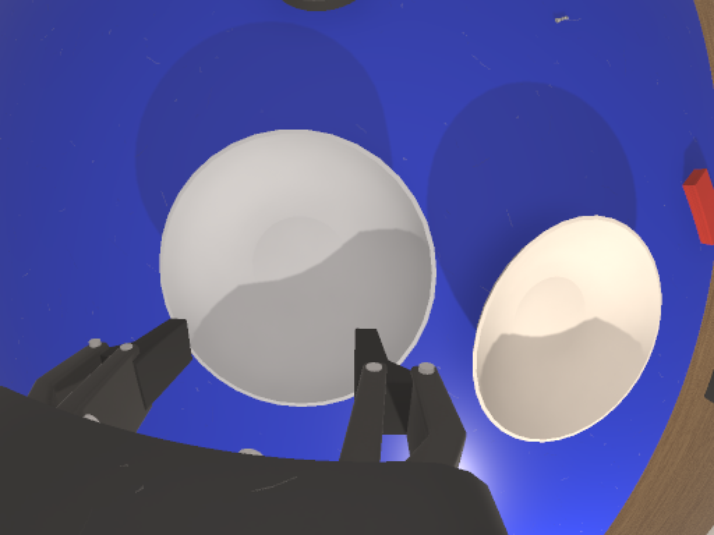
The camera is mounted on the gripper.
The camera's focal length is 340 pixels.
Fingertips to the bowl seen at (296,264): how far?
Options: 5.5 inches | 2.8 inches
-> 5.5 inches
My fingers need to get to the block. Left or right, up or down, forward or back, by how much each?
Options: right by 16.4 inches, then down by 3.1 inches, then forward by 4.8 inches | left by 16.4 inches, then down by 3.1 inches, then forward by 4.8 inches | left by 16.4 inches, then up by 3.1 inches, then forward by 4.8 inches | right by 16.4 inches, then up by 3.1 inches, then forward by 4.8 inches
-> right by 16.4 inches, then up by 3.1 inches, then forward by 4.8 inches
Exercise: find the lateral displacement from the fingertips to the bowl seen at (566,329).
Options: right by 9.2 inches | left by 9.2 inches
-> right by 9.2 inches
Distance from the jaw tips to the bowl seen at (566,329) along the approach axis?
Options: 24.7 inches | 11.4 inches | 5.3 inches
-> 5.3 inches
